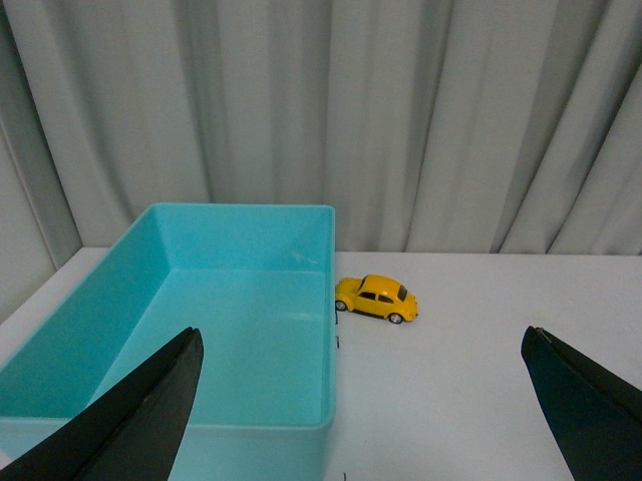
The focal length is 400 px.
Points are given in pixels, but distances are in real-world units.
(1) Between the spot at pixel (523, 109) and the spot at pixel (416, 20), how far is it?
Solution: 17.1 centimetres.
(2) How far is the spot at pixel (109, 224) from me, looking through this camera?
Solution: 60.0 centimetres.
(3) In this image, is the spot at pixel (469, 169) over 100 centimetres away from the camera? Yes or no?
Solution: No.
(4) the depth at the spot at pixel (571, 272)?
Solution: 59.7 centimetres.
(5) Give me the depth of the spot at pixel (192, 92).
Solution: 49.1 centimetres.
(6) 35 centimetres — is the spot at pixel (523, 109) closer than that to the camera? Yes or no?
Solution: No.
